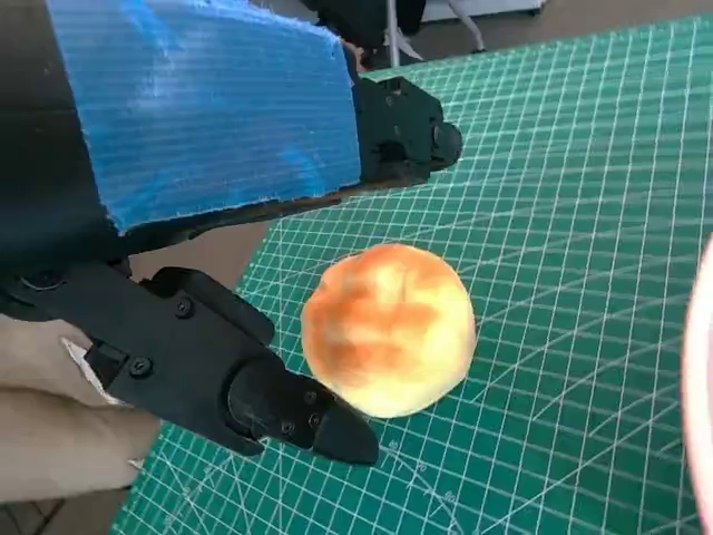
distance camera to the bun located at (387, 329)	16.6 cm
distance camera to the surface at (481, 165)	24.5 cm
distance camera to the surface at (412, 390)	16.6 cm
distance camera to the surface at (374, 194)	27.2 cm
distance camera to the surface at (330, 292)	18.9 cm
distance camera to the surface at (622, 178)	20.2 cm
